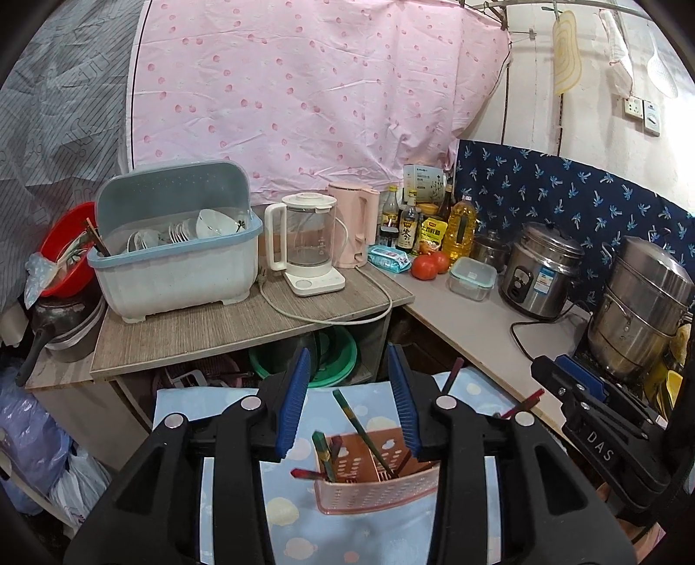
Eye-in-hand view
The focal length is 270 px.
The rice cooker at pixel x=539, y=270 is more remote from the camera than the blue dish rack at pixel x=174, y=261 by 19 cm.
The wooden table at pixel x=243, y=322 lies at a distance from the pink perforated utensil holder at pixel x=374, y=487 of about 43 cm.
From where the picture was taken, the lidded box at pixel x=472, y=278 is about 75 cm away.
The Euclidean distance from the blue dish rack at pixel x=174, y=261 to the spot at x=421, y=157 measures 103 cm.
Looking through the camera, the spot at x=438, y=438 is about 6 cm away.
